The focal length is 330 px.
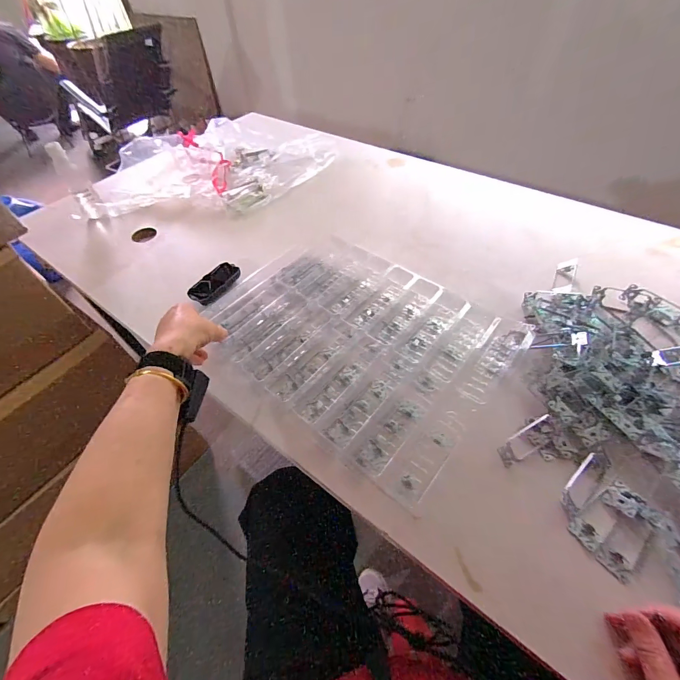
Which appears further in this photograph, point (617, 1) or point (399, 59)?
point (399, 59)

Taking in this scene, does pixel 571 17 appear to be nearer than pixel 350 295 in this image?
No

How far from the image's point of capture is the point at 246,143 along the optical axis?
1023 millimetres

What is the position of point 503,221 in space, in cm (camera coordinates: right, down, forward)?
(39.3, -28.5, 79.8)

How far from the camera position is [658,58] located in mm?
1085

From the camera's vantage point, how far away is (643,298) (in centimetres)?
58.6

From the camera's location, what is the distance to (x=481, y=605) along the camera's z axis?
0.362 meters

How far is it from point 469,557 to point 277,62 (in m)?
2.526

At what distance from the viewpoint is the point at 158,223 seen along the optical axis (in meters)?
0.828

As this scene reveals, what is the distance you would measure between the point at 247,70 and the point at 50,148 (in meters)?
1.807

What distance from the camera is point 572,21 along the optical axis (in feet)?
3.915

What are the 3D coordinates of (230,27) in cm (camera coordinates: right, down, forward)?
(-62.2, -178.5, 189.5)

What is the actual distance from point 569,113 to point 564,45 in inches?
9.14

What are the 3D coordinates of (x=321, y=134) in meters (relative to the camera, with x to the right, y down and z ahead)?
(-0.060, -0.665, 1.074)

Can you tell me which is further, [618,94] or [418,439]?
[618,94]

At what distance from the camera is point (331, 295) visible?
62.2cm

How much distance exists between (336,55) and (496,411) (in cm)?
218.1

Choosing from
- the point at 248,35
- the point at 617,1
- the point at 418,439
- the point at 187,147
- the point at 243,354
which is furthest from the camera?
the point at 248,35

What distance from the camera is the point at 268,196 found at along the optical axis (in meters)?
0.878

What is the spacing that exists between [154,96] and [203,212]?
1844 millimetres

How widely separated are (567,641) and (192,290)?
735 mm

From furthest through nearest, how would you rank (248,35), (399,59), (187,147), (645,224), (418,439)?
(248,35) > (399,59) > (187,147) > (645,224) > (418,439)

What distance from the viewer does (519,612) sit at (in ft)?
1.186
